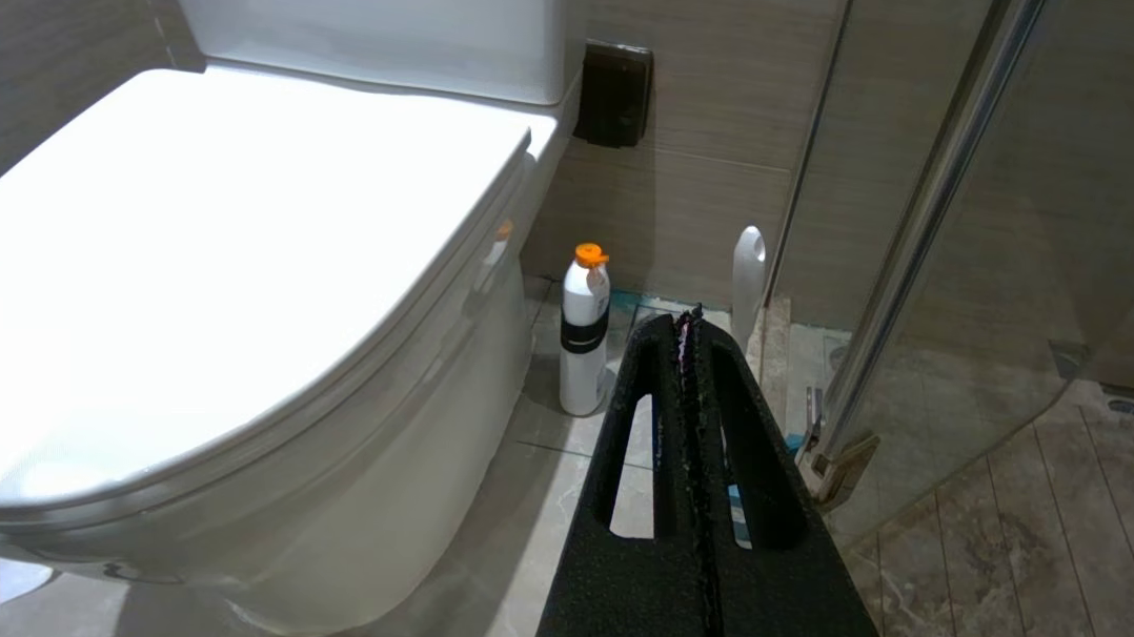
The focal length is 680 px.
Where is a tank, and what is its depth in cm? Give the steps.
Location: (470, 43)
Endpoints: (201, 48), (583, 48)
Apparent size = 583 - 201 = 382 px
Real size ~ 41.1 cm
Distance from the camera = focal length * real size / apparent size = 680 * 41.1 / 382 = 73.2 cm
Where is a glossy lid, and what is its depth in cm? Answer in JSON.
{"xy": [200, 248], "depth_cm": 49.3}
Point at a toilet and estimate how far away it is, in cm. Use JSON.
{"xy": [233, 322], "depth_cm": 44.3}
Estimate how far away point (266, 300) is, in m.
0.46
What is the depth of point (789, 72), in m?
0.84
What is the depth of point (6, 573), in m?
0.76
